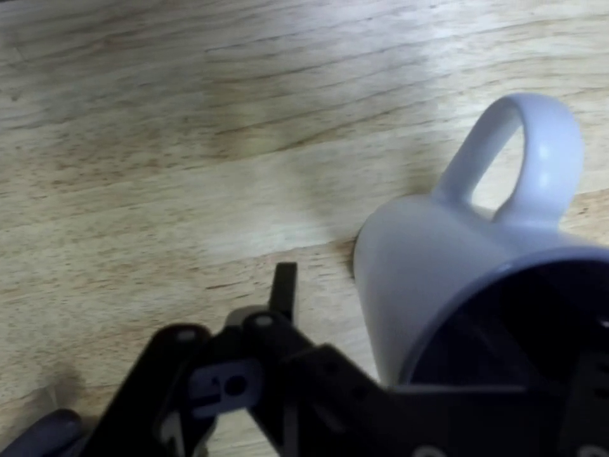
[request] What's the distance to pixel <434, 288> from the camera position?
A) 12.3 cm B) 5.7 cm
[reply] A
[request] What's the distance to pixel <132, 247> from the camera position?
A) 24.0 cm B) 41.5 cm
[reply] A
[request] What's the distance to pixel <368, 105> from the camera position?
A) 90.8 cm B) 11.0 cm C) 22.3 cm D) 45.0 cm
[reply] C
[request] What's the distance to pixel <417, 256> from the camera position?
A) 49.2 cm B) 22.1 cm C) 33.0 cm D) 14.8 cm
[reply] D
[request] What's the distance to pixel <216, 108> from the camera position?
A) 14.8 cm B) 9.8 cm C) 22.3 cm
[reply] C
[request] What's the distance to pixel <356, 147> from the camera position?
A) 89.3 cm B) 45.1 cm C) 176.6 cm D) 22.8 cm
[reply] D
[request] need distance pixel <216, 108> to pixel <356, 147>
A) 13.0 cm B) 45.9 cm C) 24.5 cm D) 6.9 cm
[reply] D
